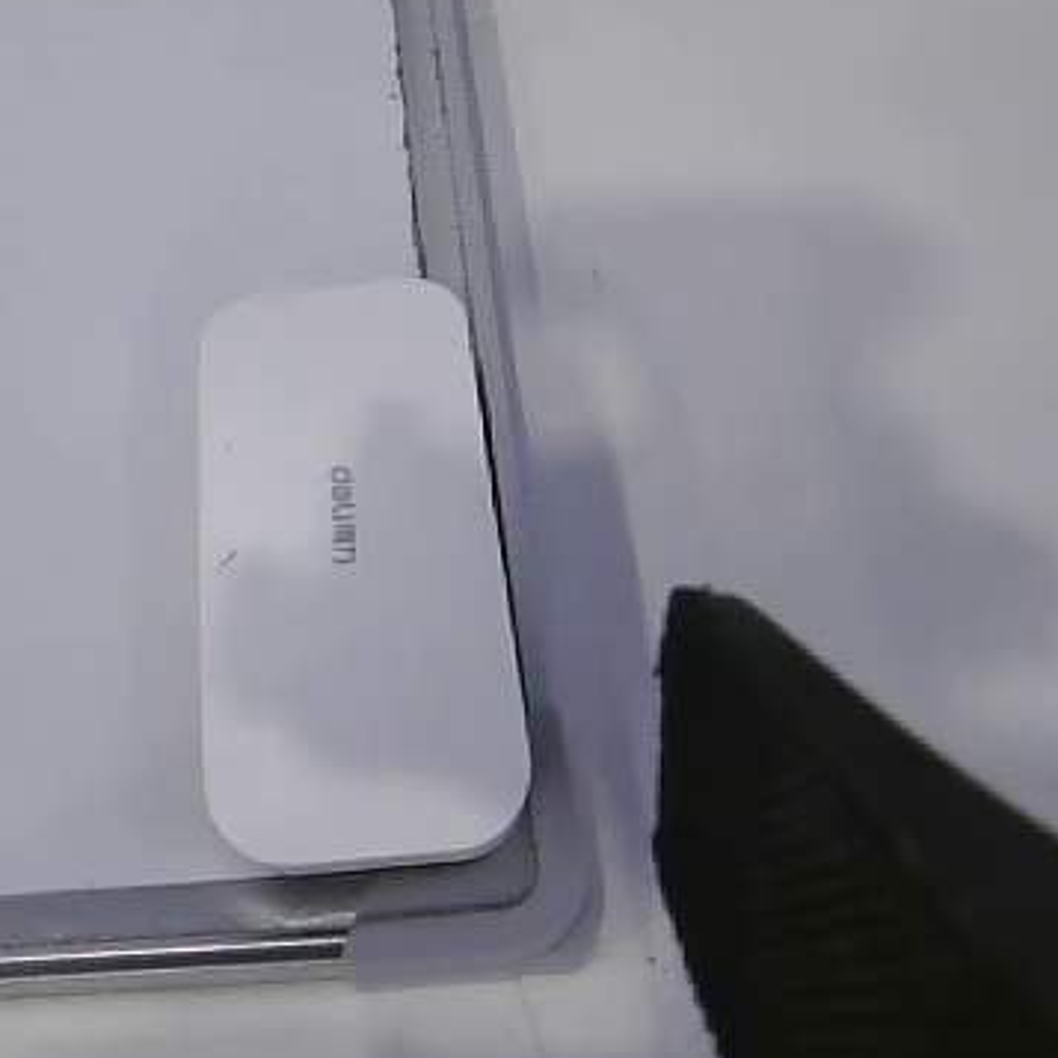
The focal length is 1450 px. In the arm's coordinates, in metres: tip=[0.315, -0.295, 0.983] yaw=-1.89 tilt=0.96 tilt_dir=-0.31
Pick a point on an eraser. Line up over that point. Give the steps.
Eraser: pixel (351, 576)
Going straight down, the gripper lands at: (299, 1004)
Offset right in the picture ≈ 0.011 m
Offset up in the picture ≈ 0.073 m
Picture right, in the arm's axes = (cos(yaw), sin(yaw)) = (cos(-1.89), sin(-1.89)) = (-0.314, -0.949)
Picture up, in the arm's axes = (-sin(yaw), cos(yaw)) = (0.949, -0.314)
Move = offset right · picture right + offset up · picture up = 0.011 · (-0.314, -0.949) + 0.073 · (0.949, -0.314) = (0.066, -0.033) m
Target = tip + move = (0.315, -0.295) + (0.066, -0.033) = (0.381, -0.328) m
Distance to move = √(0.066² + (-0.033)²) = 0.074 m
Already lined up (within 0.02 m)? 0.074 ≥ 0.02, so no
